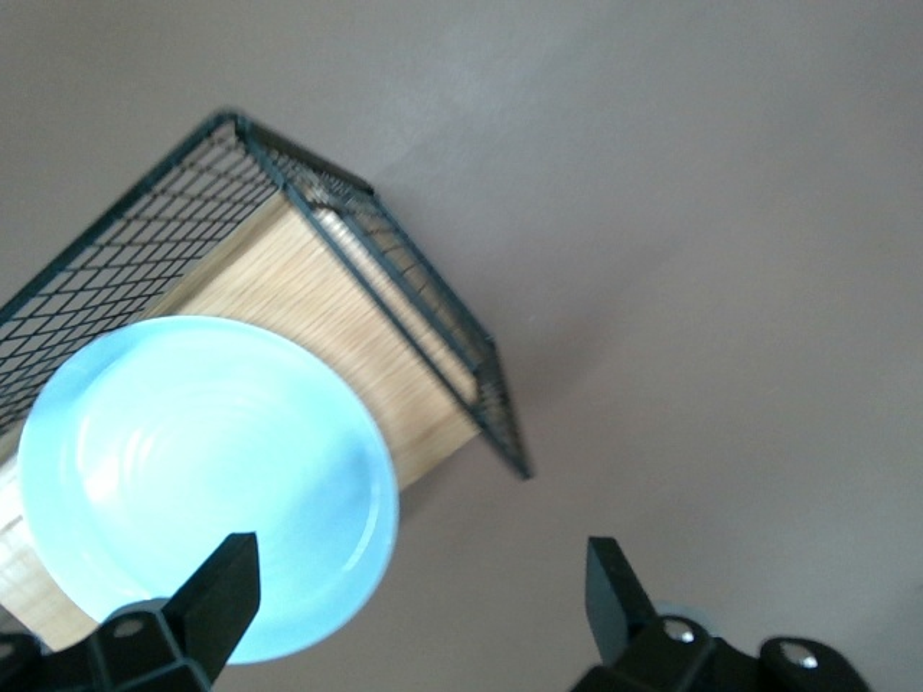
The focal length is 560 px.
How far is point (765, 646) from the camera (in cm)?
10.0
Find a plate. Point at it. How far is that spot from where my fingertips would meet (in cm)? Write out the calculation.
Where the fingertips would meet: pixel (428, 551), depth ≈ 16.4 cm
Plate: pixel (183, 431), depth ≈ 27.6 cm
Ahead = object depth - fingertip depth = 27.6 - 16.4 = 11.2 cm
Right of the fingertips ≈ -12.9 cm
Down from the fingertips ≈ -1.8 cm
Distance = √(ahead² + right² + down²) = √(11.2² + (-12.9)² + (-1.8)²) = 17.2 cm
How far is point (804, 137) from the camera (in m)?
0.409
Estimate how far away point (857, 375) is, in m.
0.446
